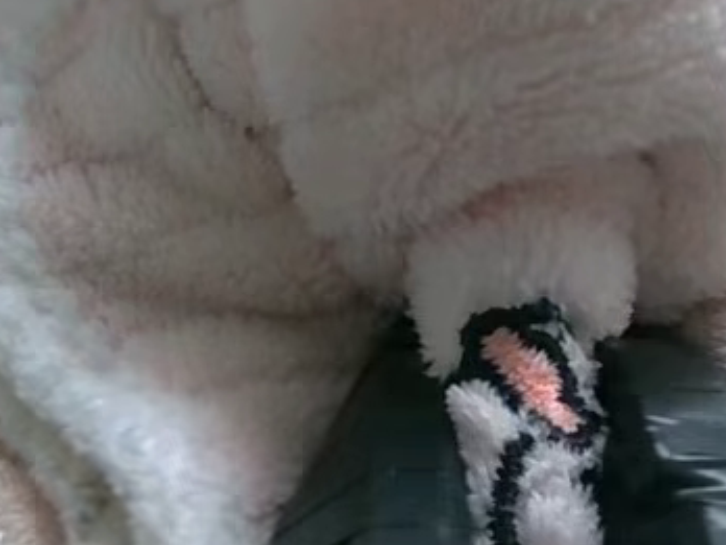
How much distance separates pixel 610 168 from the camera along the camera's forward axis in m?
0.067

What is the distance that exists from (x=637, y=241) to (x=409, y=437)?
0.026 m

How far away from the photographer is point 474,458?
0.064 meters

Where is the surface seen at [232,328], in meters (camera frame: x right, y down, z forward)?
(-0.012, 0.005, 0.078)

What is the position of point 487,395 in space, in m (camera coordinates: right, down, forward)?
(0.010, 0.010, 0.065)

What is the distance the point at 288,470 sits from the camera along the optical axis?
7.3 cm

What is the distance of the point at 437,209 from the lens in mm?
70

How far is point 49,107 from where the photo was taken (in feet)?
0.250

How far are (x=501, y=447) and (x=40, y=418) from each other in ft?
0.131

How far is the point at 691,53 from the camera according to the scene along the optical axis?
0.061 meters

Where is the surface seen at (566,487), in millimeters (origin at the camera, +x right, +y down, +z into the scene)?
(16, 17, 63)

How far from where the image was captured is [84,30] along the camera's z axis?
0.075 m

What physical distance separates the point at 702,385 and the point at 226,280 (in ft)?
0.142

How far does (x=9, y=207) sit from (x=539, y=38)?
0.158ft

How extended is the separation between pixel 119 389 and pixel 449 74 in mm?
39

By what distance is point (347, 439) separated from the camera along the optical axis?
68mm

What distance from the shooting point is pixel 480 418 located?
0.211ft
